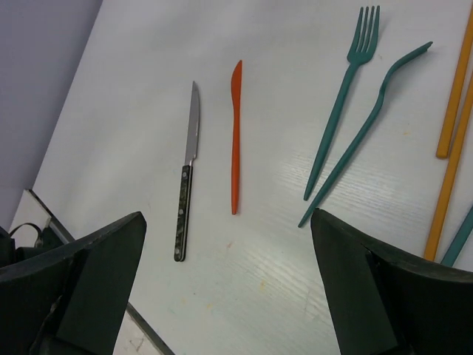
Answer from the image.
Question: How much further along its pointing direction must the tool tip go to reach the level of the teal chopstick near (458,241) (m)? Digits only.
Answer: 0.009

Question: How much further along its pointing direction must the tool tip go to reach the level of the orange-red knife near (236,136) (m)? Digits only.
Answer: 0.167

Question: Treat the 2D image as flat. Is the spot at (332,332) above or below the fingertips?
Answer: Below.

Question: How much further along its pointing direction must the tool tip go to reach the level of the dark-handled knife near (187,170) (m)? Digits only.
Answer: 0.158

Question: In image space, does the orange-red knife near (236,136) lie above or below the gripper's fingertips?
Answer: Above.

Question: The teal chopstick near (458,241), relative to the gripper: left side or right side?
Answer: right

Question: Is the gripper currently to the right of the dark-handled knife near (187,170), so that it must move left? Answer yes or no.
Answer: Yes.

